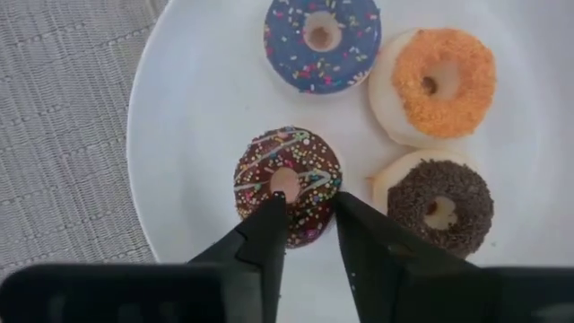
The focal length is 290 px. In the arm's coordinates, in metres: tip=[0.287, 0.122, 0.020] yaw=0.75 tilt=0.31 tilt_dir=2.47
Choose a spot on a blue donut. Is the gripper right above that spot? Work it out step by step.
Blue donut: pixel (322, 37)
Spot straight below the gripper: (314, 211)
Gap right in the image ≈ 0.003 m
Gap up in the image ≈ 0.067 m
Image right, in the arm's axes = (cos(yaw), sin(yaw)) = (cos(0.75), sin(0.75)) = (0.732, 0.682)
Image up, in the arm's axes = (-sin(yaw), cos(yaw)) = (-0.682, 0.732)
Move = gap right × image right + gap up × image up = 0.003 × (0.732, 0.682) + 0.067 × (-0.682, 0.732) = (-0.043, 0.051) m
Target = tip + move = (0.287, 0.122) + (-0.043, 0.051) = (0.244, 0.173) m
Distance to move = √((-0.043)² + 0.051²) = 0.067 m
Lined up (within 0.02 m)? 0.067 ≥ 0.02, so no
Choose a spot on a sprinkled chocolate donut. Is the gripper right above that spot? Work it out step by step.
Sprinkled chocolate donut: pixel (287, 183)
Spot straight below the gripper: (314, 211)
Gap right in the image ≈ -0.010 m
Gap up in the image ≈ 0.011 m
Image right, in the arm's axes = (cos(yaw), sin(yaw)) = (cos(0.75), sin(0.75)) = (0.732, 0.682)
Image up, in the arm's axes = (-sin(yaw), cos(yaw)) = (-0.682, 0.732)
Move = gap right × image right + gap up × image up = -0.010 × (0.732, 0.682) + 0.011 × (-0.682, 0.732) = (-0.015, 0.001) m
Target = tip + move = (0.287, 0.122) + (-0.015, 0.001) = (0.272, 0.123) m
Distance to move = √((-0.015)² + 0.001²) = 0.015 m
Lined up (within 0.02 m)? 0.015 < 0.02, so yes
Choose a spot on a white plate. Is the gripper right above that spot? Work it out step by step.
White plate: pixel (180, 135)
Spot straight below the gripper: (314, 211)
Gap right in the image ≈ -0.059 m
Gap up in the image ≈ 0.029 m
Image right, in the arm's axes = (cos(yaw), sin(yaw)) = (cos(0.75), sin(0.75)) = (0.732, 0.682)
Image up, in the arm's axes = (-sin(yaw), cos(yaw)) = (-0.682, 0.732)
Move = gap right × image right + gap up × image up = -0.059 × (0.732, 0.682) + 0.029 × (-0.682, 0.732) = (-0.063, -0.019) m
Target = tip + move = (0.287, 0.122) + (-0.063, -0.019) = (0.224, 0.103) m
Distance to move = √((-0.063)² + (-0.019)²) = 0.066 m
Lined up (within 0.02 m)? 0.066 ≥ 0.02, so no
